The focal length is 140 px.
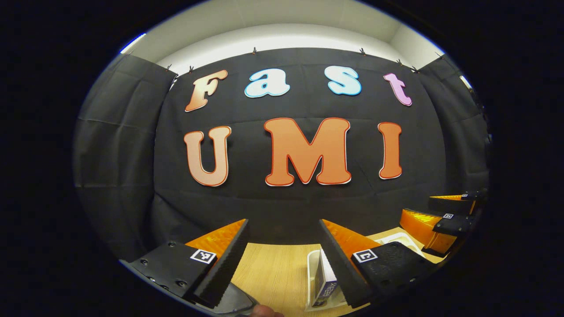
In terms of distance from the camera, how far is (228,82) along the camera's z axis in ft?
2.12

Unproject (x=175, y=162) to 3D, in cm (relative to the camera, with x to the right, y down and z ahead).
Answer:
(-64.0, 0.8, 68.1)

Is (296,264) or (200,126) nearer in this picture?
(296,264)

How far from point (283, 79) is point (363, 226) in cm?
92.4

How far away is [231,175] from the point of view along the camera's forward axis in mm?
612

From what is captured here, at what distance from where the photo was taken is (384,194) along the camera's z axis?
20.03 inches

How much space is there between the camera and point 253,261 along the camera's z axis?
0.47 meters

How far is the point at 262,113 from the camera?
601mm

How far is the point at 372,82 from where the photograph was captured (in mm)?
527

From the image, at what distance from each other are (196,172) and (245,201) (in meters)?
0.32

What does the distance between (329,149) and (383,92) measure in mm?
506

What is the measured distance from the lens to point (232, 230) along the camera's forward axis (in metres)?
0.12

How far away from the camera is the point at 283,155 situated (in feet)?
1.90

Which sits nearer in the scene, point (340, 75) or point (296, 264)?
point (296, 264)

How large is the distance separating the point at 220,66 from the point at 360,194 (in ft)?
3.84

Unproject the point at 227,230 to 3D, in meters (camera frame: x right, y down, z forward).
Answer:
(-0.053, 0.077, 0.116)

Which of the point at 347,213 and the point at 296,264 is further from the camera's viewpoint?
the point at 347,213

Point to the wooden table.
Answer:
(273, 270)
